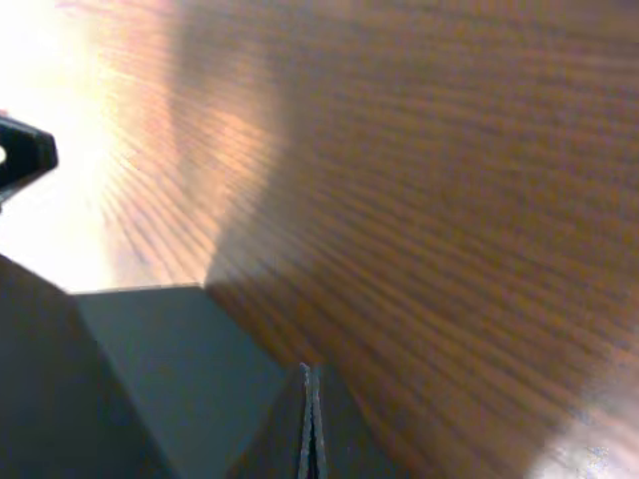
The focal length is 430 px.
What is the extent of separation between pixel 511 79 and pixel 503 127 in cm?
1.6

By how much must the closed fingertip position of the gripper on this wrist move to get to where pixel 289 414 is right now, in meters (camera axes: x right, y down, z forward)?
(-0.002, -0.006, -0.025)

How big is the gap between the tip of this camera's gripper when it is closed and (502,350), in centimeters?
8.7

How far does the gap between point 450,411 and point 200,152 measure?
0.215 meters

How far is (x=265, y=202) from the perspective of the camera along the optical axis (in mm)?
239

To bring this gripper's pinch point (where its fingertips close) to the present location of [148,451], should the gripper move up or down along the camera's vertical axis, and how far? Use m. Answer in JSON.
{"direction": "down", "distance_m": 0.040}

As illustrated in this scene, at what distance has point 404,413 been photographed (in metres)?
0.178

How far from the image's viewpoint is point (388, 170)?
182 millimetres

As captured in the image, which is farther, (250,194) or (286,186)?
(250,194)

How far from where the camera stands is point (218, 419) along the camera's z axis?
0.176 metres

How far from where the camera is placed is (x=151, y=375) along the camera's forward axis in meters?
0.188

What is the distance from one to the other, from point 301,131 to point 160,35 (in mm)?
183

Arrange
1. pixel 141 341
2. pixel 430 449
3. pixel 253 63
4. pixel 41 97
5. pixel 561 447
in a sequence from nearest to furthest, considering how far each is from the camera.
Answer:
pixel 561 447
pixel 430 449
pixel 141 341
pixel 253 63
pixel 41 97

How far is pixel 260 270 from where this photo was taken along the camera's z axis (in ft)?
0.796

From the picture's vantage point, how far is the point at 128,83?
36.4cm

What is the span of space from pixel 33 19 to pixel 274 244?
24.14 inches

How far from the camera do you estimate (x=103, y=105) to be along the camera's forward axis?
0.408 m

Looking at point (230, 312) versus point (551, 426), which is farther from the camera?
point (230, 312)

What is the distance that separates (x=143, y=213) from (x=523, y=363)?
0.299 metres

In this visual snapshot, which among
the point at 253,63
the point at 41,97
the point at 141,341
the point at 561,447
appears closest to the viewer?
the point at 561,447

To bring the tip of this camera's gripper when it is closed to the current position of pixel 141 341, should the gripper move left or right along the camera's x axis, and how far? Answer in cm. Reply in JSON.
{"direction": "left", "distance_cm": 8.4}

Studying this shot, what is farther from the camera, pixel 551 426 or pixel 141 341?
pixel 141 341

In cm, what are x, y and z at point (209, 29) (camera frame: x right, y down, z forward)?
(-7.1, -13.6, 27.5)

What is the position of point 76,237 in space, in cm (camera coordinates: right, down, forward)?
(-26.9, -0.2, 46.8)

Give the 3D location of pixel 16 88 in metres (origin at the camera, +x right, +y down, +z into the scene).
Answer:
(-0.488, -0.244, 0.674)

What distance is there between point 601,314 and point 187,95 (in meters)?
0.271

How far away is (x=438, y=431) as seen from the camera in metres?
0.168
